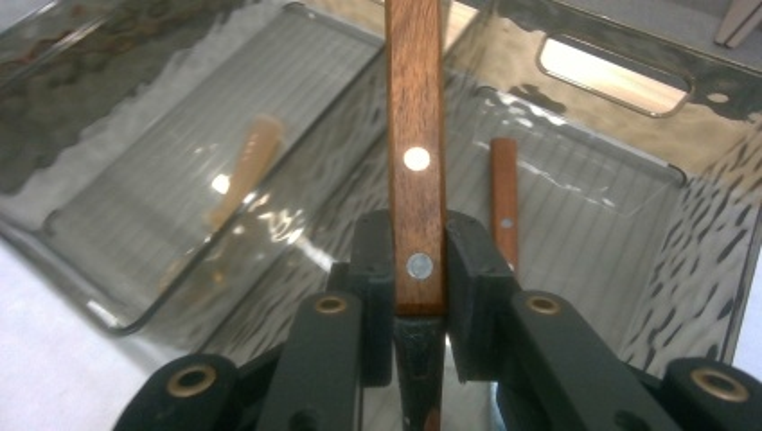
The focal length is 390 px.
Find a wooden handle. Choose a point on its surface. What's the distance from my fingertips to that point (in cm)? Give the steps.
Where the fingertips would meet: at (411, 238), depth ≈ 11.2 cm
Wooden handle: at (416, 290), depth ≈ 9.0 cm
Ahead = object depth − fingertip depth = 9.0 − 11.2 = -2.2 cm
Right of the fingertips ≈ -0.1 cm
Down from the fingertips ≈ 1.1 cm
Straight-line distance = √(ahead² + right² + down²) = √((-2.2)² + (-0.1)² + 1.1²) = 2.5 cm
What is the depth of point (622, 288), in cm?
21.7
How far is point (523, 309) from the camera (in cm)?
6.7
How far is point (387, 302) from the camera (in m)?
0.074
